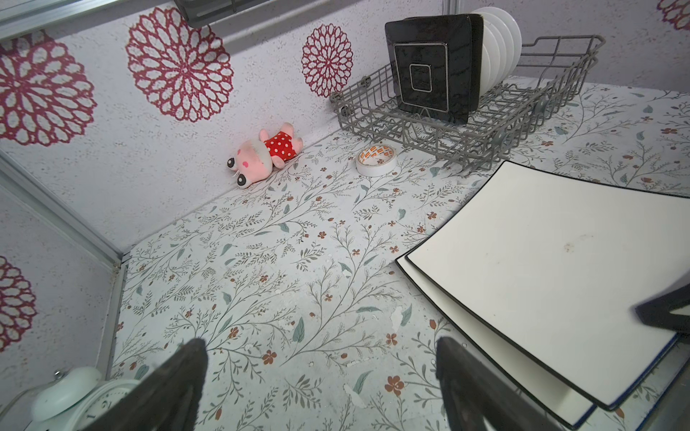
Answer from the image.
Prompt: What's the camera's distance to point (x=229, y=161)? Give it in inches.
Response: 26.0 inches

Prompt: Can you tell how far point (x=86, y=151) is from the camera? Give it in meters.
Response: 0.526 meters

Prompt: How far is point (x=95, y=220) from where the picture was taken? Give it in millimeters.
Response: 592 millimeters

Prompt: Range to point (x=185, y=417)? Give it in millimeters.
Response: 80 millimeters

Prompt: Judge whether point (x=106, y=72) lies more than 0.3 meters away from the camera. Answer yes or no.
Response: yes

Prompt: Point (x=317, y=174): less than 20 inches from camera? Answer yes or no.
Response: no

